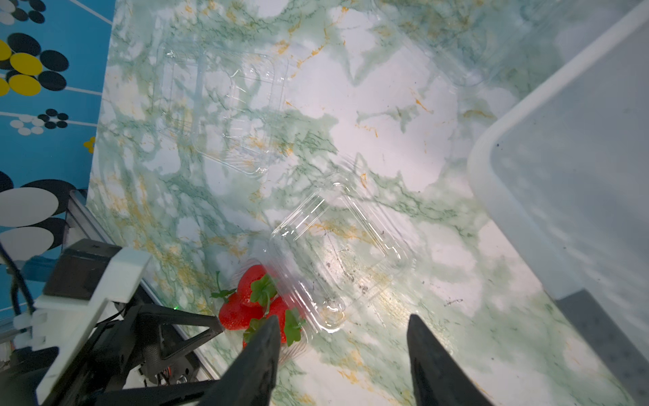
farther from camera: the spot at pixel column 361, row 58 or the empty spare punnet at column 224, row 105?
The empty spare punnet at column 224, row 105 is more distant.

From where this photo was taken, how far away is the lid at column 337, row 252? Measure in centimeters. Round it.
That's 21 centimeters.

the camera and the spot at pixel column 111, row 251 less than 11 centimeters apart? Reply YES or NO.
NO.

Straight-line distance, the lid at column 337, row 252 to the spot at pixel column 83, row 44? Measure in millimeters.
approx 499 millimeters

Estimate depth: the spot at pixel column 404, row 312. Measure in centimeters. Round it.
That's 19 centimeters.

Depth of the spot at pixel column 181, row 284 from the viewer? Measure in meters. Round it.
It's roughly 0.31 meters from the lens.

